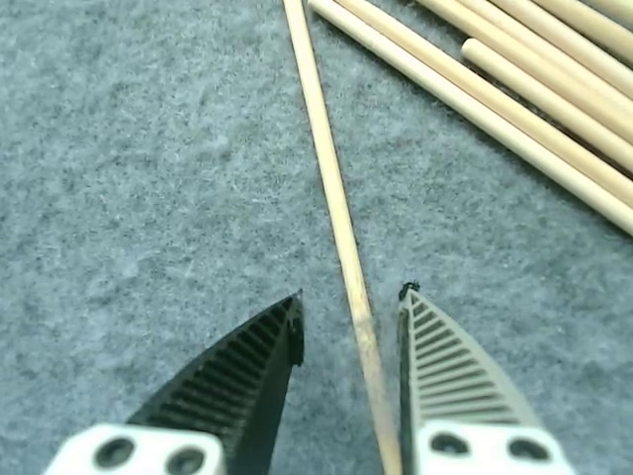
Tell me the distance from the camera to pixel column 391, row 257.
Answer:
5.3 inches
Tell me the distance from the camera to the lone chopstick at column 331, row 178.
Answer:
5.5 inches
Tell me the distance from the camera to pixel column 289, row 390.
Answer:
5.3 inches
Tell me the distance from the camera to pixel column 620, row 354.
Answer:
4.8 inches
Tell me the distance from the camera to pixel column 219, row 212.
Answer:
5.7 inches
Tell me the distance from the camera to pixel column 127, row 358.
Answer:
5.7 inches
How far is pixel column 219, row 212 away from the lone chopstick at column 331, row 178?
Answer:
1.5 inches
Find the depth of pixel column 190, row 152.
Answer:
5.8 inches
